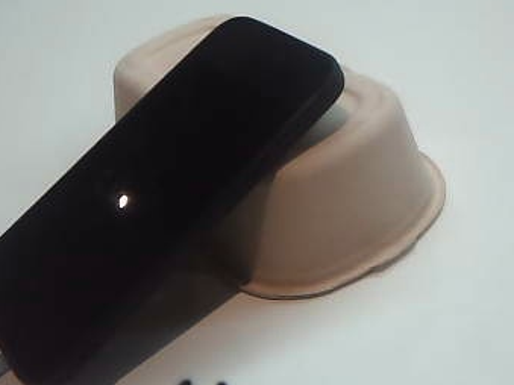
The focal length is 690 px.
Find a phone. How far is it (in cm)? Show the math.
Location: (94, 281)
Edges: (12, 367), (329, 56)
Size in the image = sqrt((329 - 12)^2 + (367 - 56)^2) = 444 px
Actual size: about 16.2 cm
Depth = focal length * actual size / size in the image = 690 * 16.2 / 444 = 25.2 cm
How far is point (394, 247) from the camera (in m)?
0.281
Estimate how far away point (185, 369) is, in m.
0.254
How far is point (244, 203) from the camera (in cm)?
26.6
